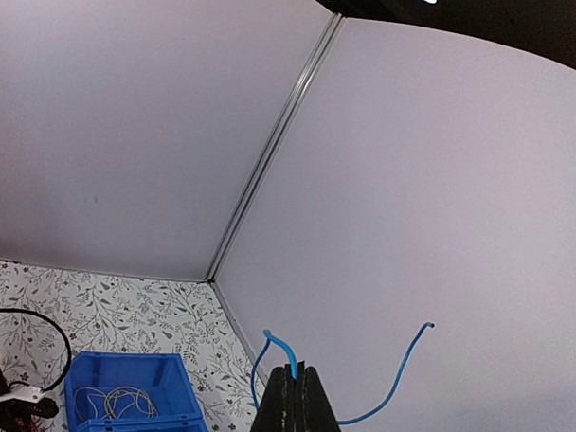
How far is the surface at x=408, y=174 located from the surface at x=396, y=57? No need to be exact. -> 11 inches
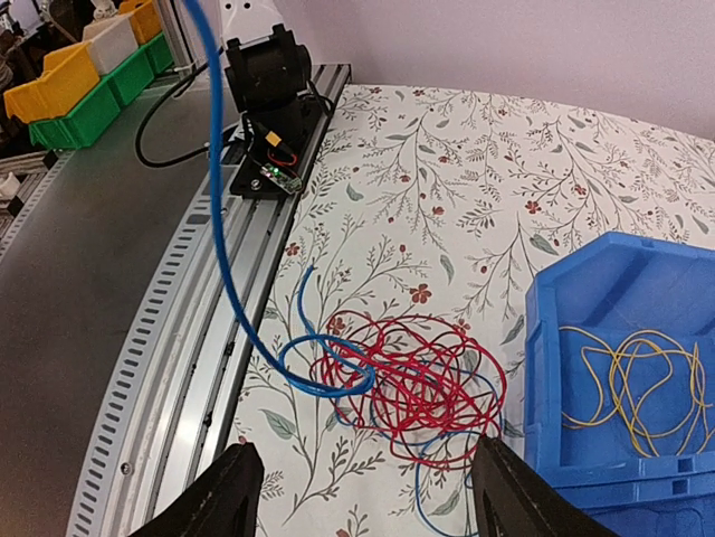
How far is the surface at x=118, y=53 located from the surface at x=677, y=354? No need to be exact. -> 35 inches
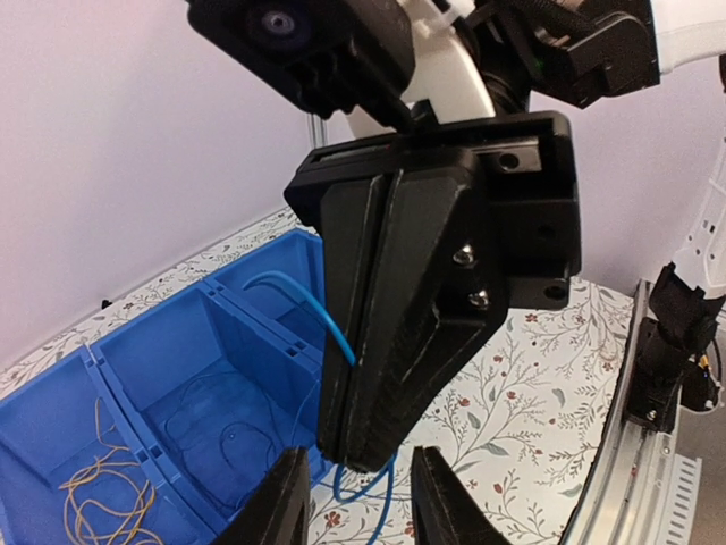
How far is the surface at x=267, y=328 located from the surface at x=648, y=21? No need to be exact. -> 15 inches
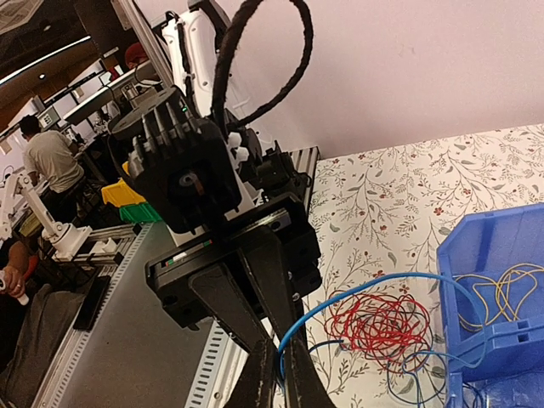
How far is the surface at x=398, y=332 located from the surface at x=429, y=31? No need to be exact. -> 23 inches
